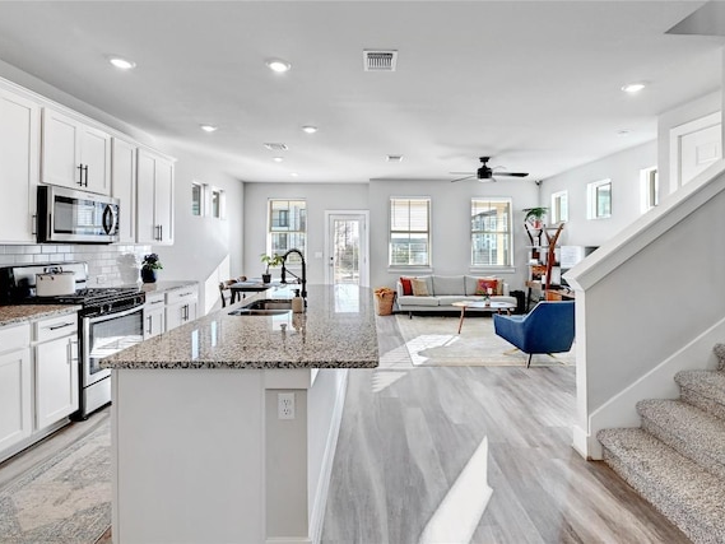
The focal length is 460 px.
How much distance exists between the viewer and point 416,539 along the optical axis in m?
1.96

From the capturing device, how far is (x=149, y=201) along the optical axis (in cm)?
485

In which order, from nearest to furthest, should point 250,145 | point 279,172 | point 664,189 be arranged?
point 664,189 → point 250,145 → point 279,172

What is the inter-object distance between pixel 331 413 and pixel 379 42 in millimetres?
2424

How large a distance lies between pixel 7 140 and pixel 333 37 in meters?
2.18

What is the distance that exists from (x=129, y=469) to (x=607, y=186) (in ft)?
23.6

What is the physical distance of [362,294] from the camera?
148 inches

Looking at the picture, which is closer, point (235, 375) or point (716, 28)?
point (235, 375)

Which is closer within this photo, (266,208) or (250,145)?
(250,145)

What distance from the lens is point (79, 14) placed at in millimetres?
2739

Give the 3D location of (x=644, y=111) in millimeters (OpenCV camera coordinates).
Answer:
(2849, -1623, 4523)

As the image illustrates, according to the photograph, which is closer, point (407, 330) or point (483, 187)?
point (407, 330)

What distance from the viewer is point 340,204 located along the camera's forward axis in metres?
9.61

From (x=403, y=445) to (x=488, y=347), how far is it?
125 inches

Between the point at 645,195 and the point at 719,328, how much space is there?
3.80 metres

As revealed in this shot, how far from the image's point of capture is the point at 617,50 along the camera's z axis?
3118mm

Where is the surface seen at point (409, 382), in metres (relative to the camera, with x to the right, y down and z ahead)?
(0.45, 1.04, 4.29)

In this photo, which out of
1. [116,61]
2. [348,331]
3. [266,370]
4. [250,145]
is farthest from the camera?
[250,145]

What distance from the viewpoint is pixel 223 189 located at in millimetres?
8233

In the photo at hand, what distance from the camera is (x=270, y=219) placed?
967 cm

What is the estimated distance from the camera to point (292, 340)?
1.95m

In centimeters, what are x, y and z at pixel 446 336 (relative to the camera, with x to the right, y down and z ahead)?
(122, 94, 656)

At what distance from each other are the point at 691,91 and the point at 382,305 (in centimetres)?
574
